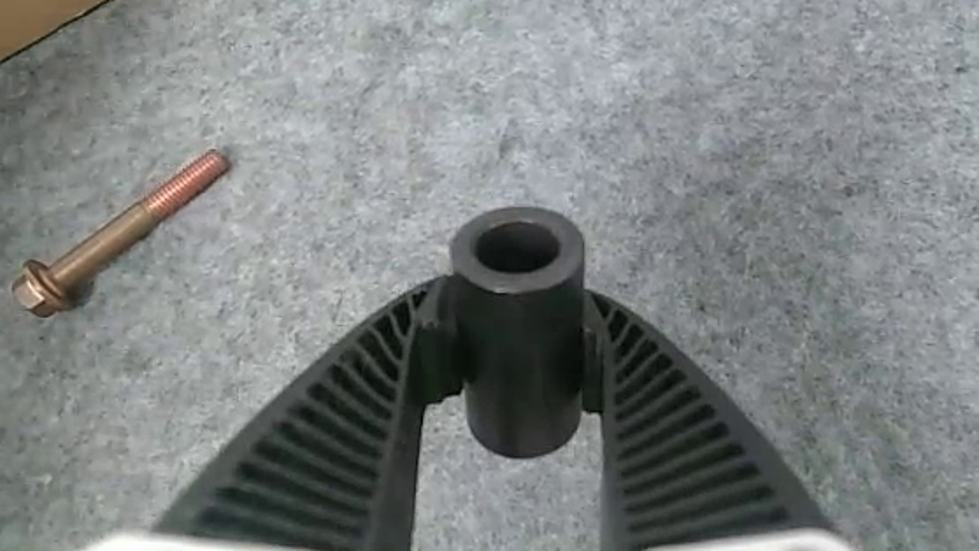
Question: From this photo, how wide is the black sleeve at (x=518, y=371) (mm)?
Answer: around 19 mm

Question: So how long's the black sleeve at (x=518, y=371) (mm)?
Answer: around 42 mm

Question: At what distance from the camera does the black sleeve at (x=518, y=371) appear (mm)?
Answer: around 120 mm

